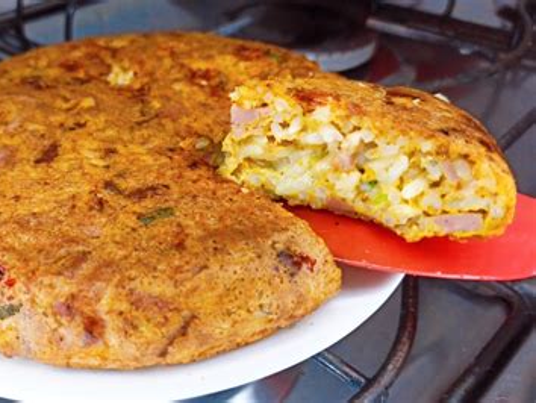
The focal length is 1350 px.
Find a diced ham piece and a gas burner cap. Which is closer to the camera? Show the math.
Diced ham piece: at (459, 221), depth: about 65.5 cm
Gas burner cap: at (342, 50), depth: about 100.2 cm
Depths: 65.5 < 100.2
Closer: diced ham piece
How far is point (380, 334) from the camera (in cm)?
70.3
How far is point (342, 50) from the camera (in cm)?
100.2
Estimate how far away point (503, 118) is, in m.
0.932
